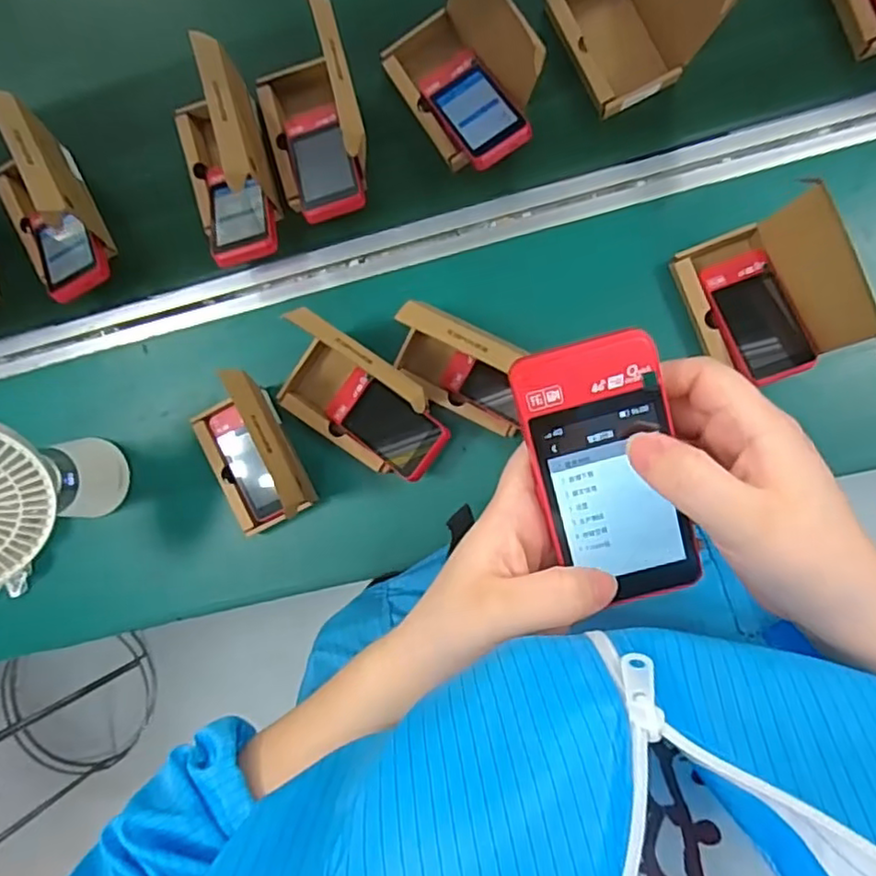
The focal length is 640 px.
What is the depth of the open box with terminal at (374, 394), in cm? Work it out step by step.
Edge pixels: (285, 319), (450, 433)
Actual size ≈ 19.1 cm
Size in pixels = √((450 - 285)² + (433 - 319)²) = 201 px
Depth = focal length × actual size / size in pixels = 640 × 19.1 / 201 = 60.8 cm
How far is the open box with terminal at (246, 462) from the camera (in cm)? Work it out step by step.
Edge pixels: (220, 373), (292, 518)
Actual size ≈ 15.4 cm
Size in pixels = √((292 - 220)² + (518 - 373)²) = 162 px
Depth = focal length × actual size / size in pixels = 640 × 15.4 / 162 = 60.8 cm
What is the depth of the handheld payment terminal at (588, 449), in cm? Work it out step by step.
Edge pixels: (577, 342), (640, 597)
Actual size ≈ 11.6 cm
Size in pixels = √((640 - 577)² + (597 - 342)²) = 263 px
Depth = focal length × actual size / size in pixels = 640 × 11.6 / 263 = 28.2 cm
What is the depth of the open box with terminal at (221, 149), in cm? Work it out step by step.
Edge pixels: (191, 31), (254, 261)
Actual size ≈ 23.6 cm
Size in pixels = √((254 - 191)² + (261 - 31)²) = 238 px
Depth = focal length × actual size / size in pixels = 640 × 23.6 / 238 = 63.5 cm
